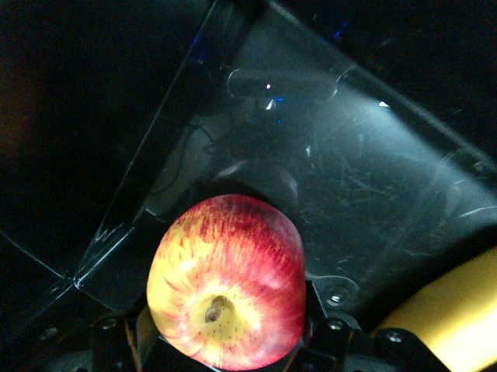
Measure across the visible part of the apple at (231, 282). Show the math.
True size ≈ 6.5 cm
Opposite edges: (147, 282), (304, 282)
Size in the image = 304 − 147 = 157 px
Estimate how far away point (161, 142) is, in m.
0.169
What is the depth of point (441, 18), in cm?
12.1
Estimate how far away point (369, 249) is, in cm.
17.3
